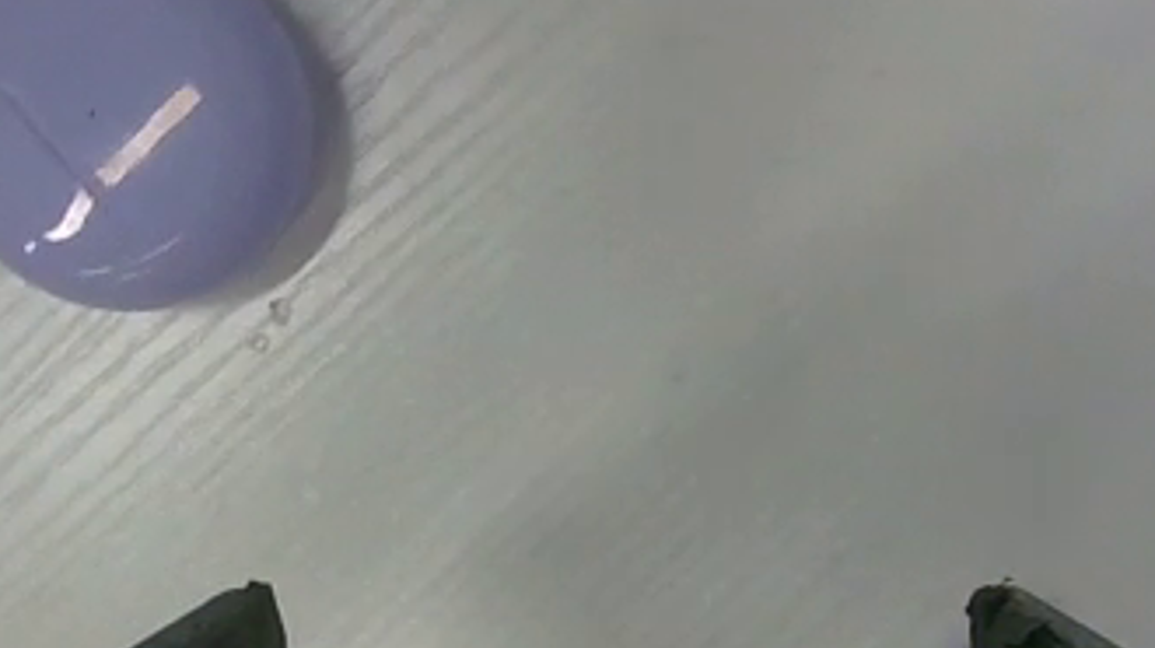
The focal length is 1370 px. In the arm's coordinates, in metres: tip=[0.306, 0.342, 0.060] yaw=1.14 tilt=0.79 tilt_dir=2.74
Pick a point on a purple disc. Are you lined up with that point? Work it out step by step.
Purple disc: at (124, 89)
Spot straight below the gripper: (632, 545)
Offset right in the picture ≈ -0.064 m
Offset up in the picture ≈ 0.060 m
Picture right, in the arm's axes = (cos(yaw), sin(yaw)) = (cos(1.14), sin(1.14)) = (0.418, 0.909)
Picture up, in the arm's axes = (-sin(yaw), cos(yaw)) = (-0.909, 0.418)
Move = offset right × picture right + offset up × picture up = -0.064 × (0.418, 0.909) + 0.060 × (-0.909, 0.418) = (-0.081, -0.033) m
Target = tip + move = (0.306, 0.342) + (-0.081, -0.033) = (0.225, 0.309) m
Length of the move = √((-0.081)² + (-0.033)²) = 0.087 m
Lined up (within 0.02 m)? 0.087 ≥ 0.02, so no
